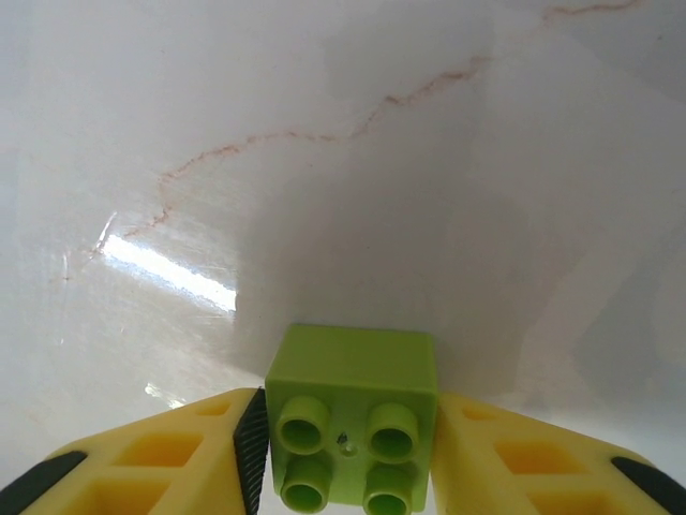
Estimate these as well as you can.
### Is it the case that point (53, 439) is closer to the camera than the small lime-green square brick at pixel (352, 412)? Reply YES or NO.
NO.

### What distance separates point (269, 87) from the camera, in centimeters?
7.6 centimeters.

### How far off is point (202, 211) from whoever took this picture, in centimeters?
8.7 centimeters.

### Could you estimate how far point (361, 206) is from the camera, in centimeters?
8.2 centimeters.

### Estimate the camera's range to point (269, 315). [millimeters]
95 millimeters.

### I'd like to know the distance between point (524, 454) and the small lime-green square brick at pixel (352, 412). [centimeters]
3.1 centimeters.

